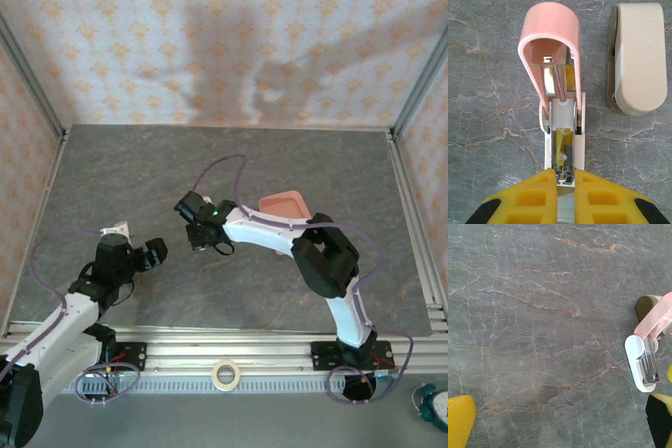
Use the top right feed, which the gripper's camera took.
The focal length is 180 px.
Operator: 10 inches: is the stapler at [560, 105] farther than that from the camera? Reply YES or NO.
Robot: NO
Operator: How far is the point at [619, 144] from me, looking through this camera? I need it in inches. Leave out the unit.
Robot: 5
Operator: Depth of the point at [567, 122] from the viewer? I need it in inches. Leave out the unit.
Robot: 4
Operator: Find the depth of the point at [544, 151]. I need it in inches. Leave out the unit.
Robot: 5
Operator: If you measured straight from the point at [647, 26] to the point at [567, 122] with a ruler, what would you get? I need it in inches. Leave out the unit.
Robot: 3
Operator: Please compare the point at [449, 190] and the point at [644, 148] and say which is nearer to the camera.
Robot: point at [644, 148]
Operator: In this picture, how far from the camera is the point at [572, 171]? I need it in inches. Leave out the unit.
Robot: 5
